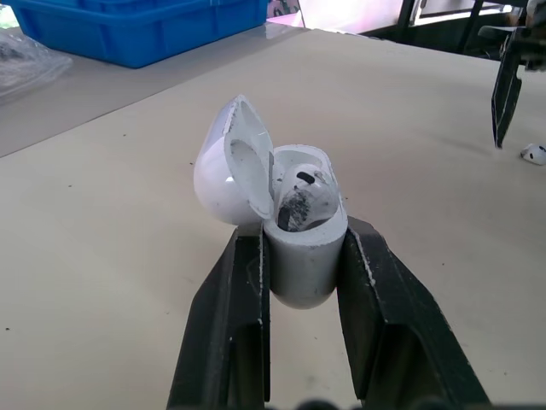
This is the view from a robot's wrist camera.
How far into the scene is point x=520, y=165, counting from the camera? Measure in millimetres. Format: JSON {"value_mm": 259}
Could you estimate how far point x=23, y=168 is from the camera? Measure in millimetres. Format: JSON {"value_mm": 225}
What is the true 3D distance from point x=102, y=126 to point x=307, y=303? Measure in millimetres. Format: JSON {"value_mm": 263}
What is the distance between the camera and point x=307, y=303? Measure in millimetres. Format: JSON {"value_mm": 84}
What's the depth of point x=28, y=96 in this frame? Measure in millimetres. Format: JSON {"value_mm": 322}
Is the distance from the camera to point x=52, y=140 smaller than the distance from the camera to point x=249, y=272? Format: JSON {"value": false}
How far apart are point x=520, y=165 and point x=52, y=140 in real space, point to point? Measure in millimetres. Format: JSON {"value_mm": 366}
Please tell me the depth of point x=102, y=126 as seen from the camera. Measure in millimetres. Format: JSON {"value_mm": 279}
